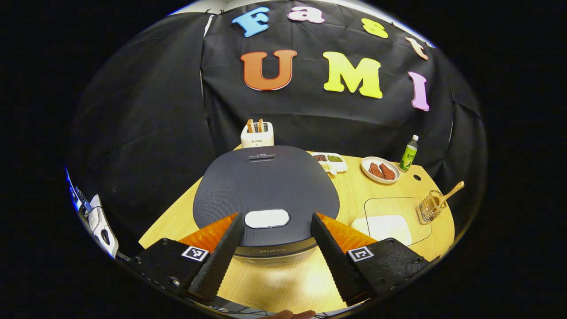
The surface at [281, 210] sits 0.179 m from the camera.
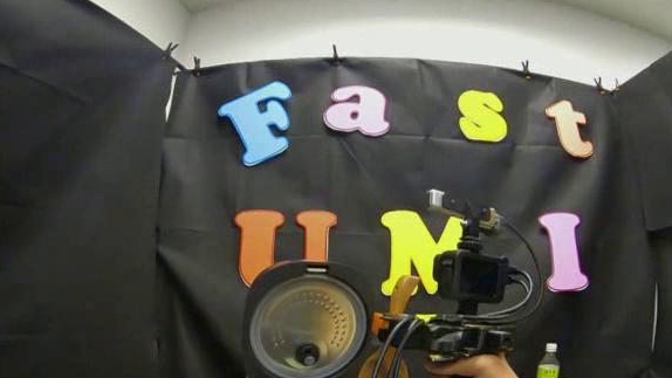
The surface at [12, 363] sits 0.551 m from the camera.
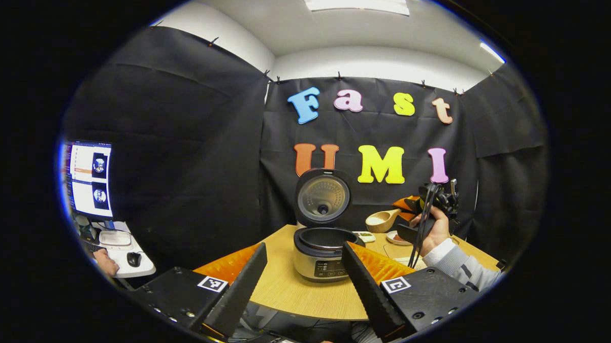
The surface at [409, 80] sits 1.144 m from the camera.
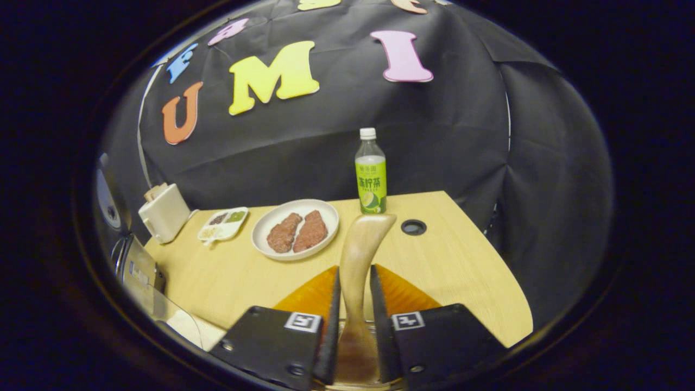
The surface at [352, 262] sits 0.108 m from the camera.
